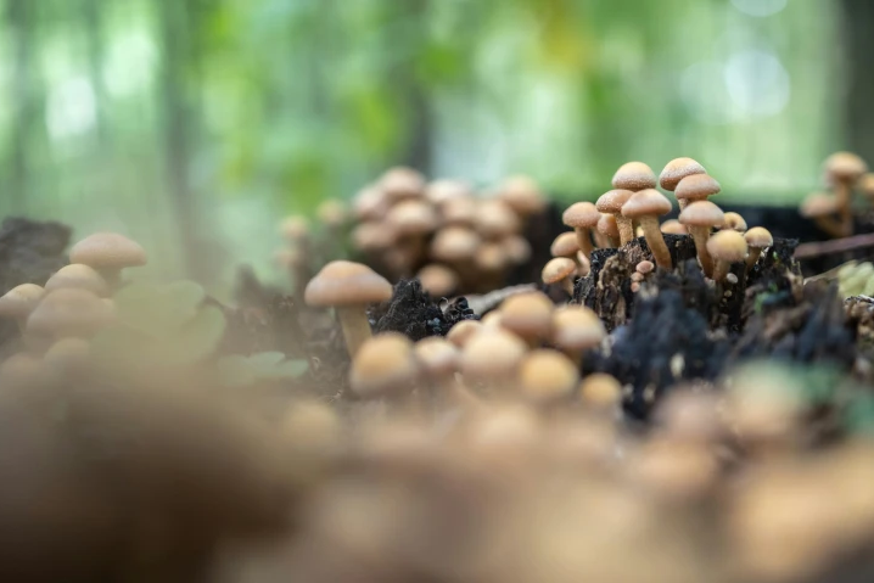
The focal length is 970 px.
The z-distance from the camera to the mushroom at <348, 297> is 21.4 cm.
As the crow flies, the mushroom at <348, 297> to the point at <464, 223> is 27.4 cm.
Between the point at <700, 353> and the point at <459, 492>, the nearer to the camera turns out to be the point at <459, 492>.
The camera sees the point at <59, 497> at a depth of 16.8 cm.
Judging by eye, the point at <464, 223> is 48.6 cm from the camera.
The distance of the point at <459, 492> from the point at <59, 497> is about 6.9 cm.
